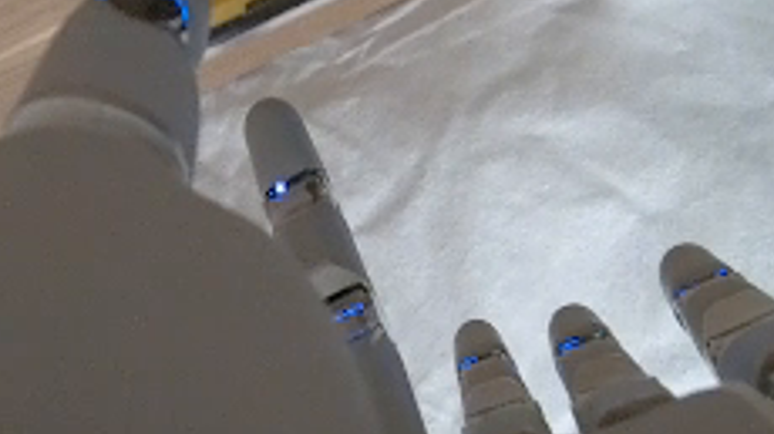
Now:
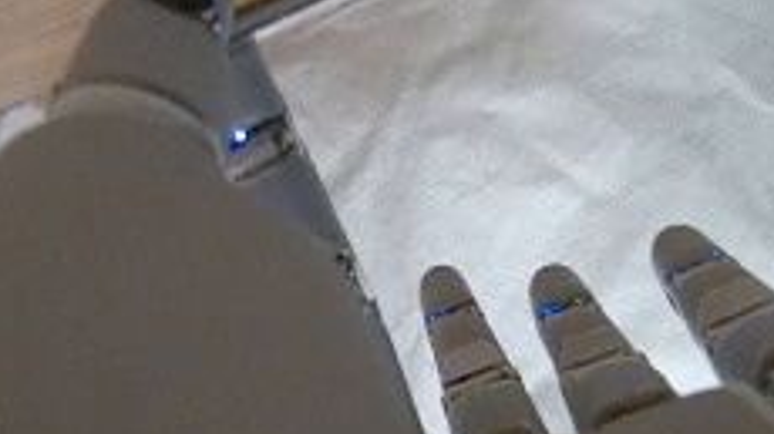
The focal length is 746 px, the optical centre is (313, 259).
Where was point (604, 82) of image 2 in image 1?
[652, 100]
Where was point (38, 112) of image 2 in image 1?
hidden
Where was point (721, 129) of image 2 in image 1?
out of view
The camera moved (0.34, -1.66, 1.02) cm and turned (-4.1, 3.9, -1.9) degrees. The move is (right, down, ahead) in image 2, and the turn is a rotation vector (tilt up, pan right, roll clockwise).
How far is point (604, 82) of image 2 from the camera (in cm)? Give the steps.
Same point in image 1: (652, 100)
Lens distortion: small, but non-square pixels can throw off triangulation
Depth by eye ~ 43.7 cm
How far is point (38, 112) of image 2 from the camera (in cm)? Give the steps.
Same point in image 1: hidden, so can't triangulate
Depth by eye ~ 45.9 cm
